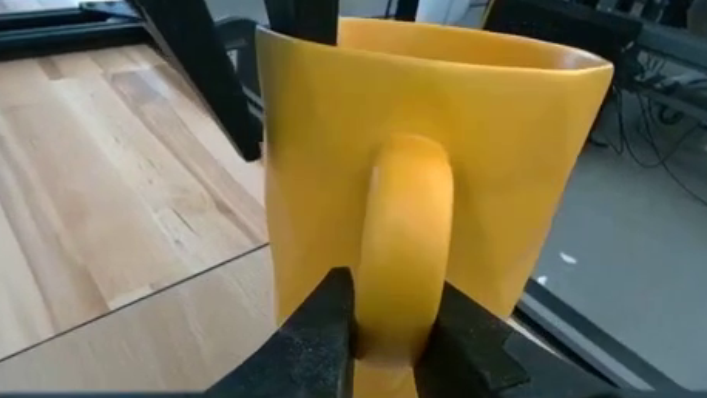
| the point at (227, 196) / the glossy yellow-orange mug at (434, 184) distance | 0.27 m. |
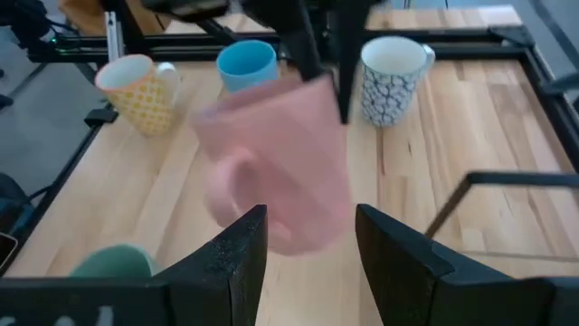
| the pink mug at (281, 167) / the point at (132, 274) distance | 0.25 m. |
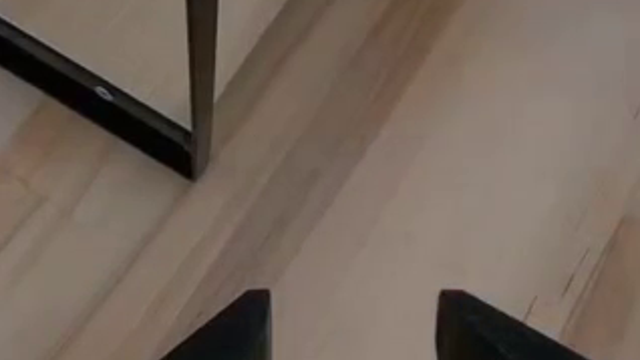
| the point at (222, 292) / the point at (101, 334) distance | 0.05 m. |
